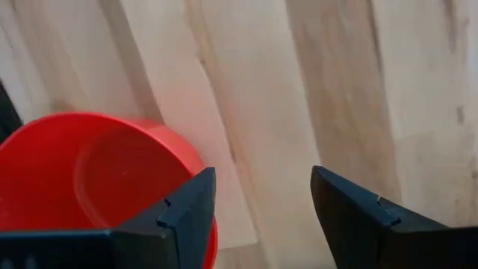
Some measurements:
depth at the red bowl at (x=89, y=172) = 16.8 cm
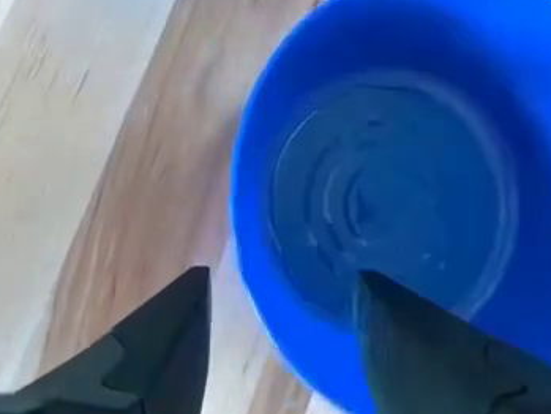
depth at the bowl at (x=463, y=188) = 16.5 cm
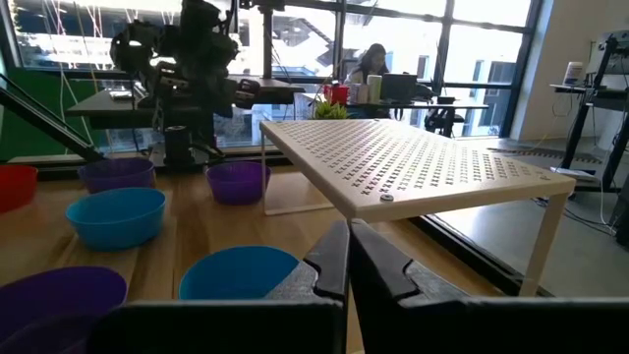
depth at the blue bowl at (x=236, y=273) = 34.3 cm
